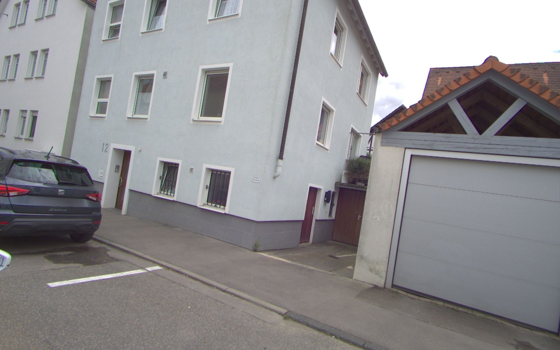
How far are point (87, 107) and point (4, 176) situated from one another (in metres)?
7.65

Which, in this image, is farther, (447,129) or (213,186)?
(213,186)

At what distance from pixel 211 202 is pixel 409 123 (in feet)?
17.2

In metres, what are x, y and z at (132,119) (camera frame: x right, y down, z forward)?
(-4.83, -1.98, 9.35)

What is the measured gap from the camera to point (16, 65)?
1487cm

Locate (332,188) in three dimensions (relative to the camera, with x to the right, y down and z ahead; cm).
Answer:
(184, 20, 1042)

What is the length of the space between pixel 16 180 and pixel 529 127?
854cm

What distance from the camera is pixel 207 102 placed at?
833 cm

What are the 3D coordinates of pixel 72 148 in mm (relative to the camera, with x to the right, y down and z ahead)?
(-8164, -1278, 11244)

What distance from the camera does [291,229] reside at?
8.20m

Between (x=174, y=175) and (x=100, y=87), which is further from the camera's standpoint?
(x=100, y=87)

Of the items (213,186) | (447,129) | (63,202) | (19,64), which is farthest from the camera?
(19,64)

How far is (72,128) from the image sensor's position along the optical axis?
11.7m

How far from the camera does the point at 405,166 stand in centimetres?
533

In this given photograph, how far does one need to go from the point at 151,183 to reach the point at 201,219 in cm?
230

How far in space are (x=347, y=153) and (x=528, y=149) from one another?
7167 millimetres

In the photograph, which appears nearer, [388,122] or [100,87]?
[388,122]

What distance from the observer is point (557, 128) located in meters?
4.84

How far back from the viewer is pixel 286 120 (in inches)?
273

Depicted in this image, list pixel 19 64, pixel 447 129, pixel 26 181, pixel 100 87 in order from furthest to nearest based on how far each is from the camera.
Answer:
pixel 19 64, pixel 100 87, pixel 447 129, pixel 26 181

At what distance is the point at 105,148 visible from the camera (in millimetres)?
9977

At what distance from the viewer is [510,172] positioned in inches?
183

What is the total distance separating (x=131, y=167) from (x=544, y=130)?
1029 centimetres
